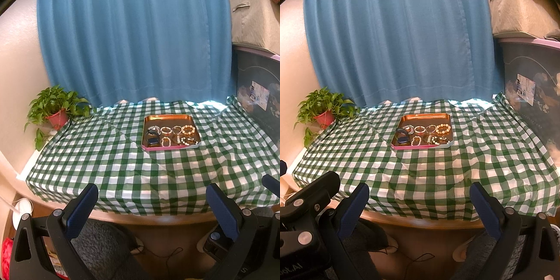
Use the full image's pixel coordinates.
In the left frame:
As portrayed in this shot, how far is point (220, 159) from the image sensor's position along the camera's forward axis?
1.427ft

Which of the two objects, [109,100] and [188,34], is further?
[109,100]

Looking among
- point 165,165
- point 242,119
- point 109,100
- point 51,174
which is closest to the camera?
point 165,165

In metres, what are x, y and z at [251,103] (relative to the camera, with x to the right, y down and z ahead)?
(0.630, -0.221, 0.537)

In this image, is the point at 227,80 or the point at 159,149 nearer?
the point at 159,149

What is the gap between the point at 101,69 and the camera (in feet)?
2.374

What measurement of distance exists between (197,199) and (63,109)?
0.840 meters

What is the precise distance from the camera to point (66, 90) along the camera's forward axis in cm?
80.7

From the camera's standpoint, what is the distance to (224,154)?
44.2 centimetres

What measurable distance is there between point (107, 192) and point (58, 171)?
0.290m

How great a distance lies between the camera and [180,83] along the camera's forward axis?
28.65 inches

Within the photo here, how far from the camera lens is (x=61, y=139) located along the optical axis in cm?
71.8

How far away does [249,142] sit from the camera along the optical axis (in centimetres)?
46.6

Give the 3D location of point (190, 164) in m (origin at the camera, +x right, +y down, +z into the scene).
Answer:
(0.184, 0.089, 0.452)

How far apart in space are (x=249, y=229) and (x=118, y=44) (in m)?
0.891

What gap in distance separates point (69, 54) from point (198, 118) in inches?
36.11

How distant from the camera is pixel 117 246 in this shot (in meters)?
0.312
